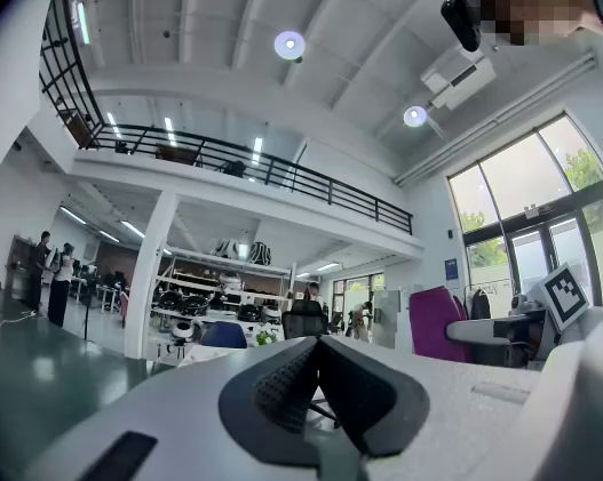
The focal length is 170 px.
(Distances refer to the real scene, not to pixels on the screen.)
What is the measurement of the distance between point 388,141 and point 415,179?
1443 millimetres

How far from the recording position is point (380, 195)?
4264 mm

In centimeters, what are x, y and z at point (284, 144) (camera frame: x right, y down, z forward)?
(-50.5, -265.7, 446.6)

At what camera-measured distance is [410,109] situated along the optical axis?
277.2cm

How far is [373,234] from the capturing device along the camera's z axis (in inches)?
131.05

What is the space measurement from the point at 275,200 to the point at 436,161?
14.049 ft

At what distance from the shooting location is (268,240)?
4.065 meters

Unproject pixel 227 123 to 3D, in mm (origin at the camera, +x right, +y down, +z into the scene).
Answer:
(-1981, -3044, 3927)

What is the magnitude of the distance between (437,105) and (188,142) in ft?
16.816

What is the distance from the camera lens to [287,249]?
4600 mm

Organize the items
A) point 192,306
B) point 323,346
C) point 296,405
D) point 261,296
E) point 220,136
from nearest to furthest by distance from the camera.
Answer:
point 296,405, point 323,346, point 192,306, point 261,296, point 220,136

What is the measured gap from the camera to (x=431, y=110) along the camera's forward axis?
2.910 m

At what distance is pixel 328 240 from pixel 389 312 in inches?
95.10

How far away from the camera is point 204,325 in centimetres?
241.6

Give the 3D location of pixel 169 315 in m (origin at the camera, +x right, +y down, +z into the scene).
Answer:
(-2.038, 1.125, 2.201)

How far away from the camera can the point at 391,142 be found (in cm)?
443.8

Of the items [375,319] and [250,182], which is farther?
[375,319]

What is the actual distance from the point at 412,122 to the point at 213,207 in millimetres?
4384

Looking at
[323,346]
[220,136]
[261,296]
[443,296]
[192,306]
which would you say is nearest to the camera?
[323,346]

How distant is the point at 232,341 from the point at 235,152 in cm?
315.5

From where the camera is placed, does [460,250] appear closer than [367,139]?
Yes

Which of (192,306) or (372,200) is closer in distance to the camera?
(192,306)

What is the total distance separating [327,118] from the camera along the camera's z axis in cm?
405.8
